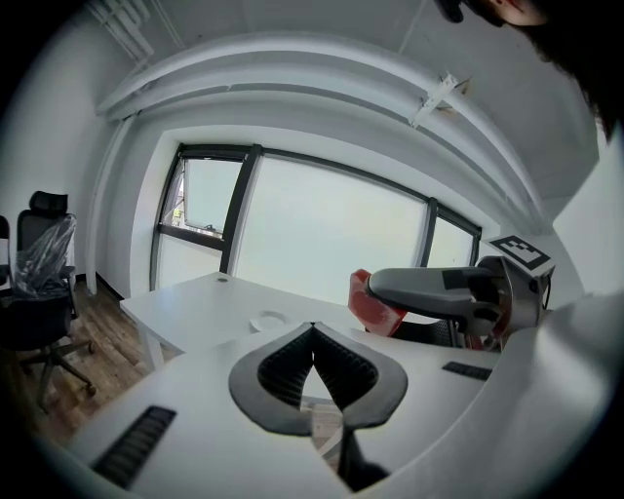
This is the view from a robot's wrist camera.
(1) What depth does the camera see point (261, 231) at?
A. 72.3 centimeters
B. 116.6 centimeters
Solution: B
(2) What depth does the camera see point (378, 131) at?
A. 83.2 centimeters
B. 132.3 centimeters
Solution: A
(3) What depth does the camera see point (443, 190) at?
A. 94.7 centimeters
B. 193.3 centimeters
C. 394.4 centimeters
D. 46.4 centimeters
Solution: A
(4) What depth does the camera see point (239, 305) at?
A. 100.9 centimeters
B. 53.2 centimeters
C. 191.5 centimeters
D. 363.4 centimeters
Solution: B
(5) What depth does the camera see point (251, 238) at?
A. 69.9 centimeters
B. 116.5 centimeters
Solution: B
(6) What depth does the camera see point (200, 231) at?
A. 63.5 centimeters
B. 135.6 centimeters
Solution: B
